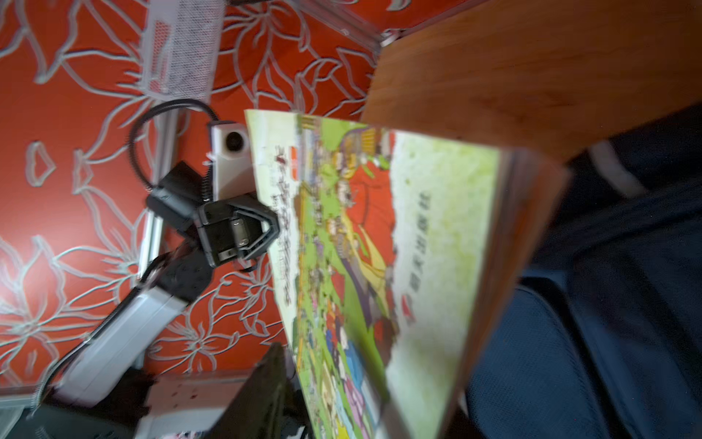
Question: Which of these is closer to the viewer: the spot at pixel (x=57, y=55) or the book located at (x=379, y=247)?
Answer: The book located at (x=379, y=247).

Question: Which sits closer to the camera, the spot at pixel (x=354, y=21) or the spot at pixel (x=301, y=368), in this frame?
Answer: The spot at pixel (x=301, y=368).

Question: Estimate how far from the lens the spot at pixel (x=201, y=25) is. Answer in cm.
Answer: 48.6 cm.

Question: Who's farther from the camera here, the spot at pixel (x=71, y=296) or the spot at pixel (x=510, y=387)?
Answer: The spot at pixel (x=71, y=296).

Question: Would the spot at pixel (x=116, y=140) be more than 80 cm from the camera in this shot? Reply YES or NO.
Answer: NO.

